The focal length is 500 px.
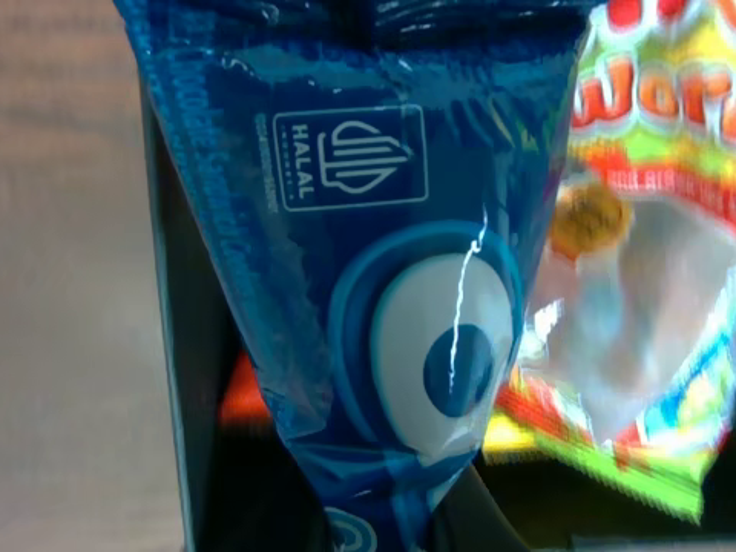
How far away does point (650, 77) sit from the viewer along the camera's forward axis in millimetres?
99

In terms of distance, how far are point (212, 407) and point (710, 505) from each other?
17.1cm

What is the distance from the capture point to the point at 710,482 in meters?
0.17

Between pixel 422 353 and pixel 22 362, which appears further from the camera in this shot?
pixel 22 362

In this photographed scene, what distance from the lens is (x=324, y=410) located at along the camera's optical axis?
0.06m

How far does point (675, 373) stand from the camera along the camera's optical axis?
124 millimetres

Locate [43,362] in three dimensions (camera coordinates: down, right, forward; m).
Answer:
(0.035, -0.133, 0.203)

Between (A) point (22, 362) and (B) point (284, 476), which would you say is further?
(A) point (22, 362)

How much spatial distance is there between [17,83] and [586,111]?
18.4 centimetres

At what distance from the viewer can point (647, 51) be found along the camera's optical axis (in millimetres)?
97

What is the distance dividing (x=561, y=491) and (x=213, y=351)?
12.9 centimetres

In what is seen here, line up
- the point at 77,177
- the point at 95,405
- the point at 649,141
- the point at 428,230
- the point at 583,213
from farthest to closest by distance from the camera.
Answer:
the point at 95,405
the point at 77,177
the point at 583,213
the point at 649,141
the point at 428,230

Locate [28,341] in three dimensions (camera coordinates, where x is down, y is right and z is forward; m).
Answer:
(0.026, -0.137, 0.200)

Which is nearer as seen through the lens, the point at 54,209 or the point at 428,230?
the point at 428,230

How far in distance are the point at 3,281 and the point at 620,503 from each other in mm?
240

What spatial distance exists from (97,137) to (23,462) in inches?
5.75

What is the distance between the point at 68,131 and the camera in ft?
0.58

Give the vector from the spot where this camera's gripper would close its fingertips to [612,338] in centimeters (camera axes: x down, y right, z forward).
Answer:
(-1.9, 5.9, 2.5)

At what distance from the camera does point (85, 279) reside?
19.5 centimetres

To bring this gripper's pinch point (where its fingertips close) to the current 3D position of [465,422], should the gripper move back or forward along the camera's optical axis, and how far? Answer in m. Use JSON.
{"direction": "back", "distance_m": 0.033}

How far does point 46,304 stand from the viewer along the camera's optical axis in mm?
196

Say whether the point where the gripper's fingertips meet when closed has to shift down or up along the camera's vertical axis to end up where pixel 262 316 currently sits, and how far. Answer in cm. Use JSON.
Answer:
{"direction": "up", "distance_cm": 2.9}

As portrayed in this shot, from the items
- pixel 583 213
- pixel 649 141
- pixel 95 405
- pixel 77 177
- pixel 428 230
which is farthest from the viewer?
pixel 95 405

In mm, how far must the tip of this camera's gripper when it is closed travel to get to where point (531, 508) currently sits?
99

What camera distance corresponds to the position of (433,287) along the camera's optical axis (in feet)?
0.19

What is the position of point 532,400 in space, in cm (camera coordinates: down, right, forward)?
(3.2, 4.2, 12.8)

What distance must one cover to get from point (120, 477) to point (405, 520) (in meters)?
0.20
